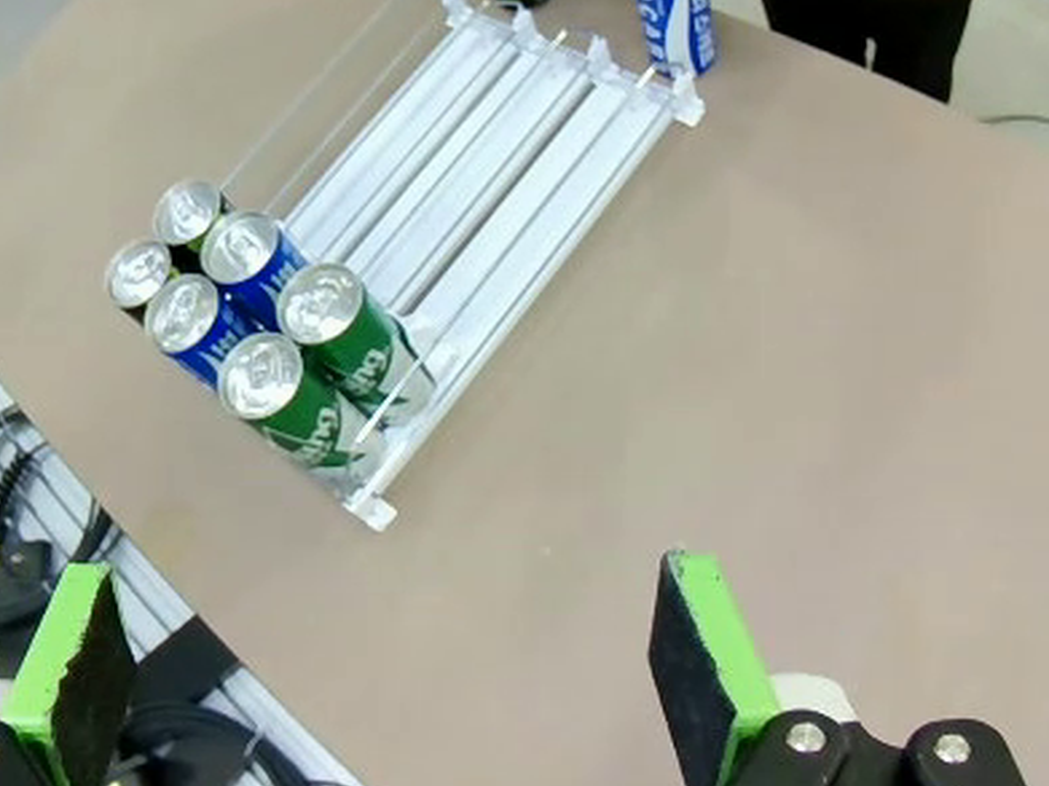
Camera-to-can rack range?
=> About 74.5 cm from the camera.
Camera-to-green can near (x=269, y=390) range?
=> About 52.6 cm from the camera.
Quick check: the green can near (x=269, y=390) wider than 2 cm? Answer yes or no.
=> Yes.
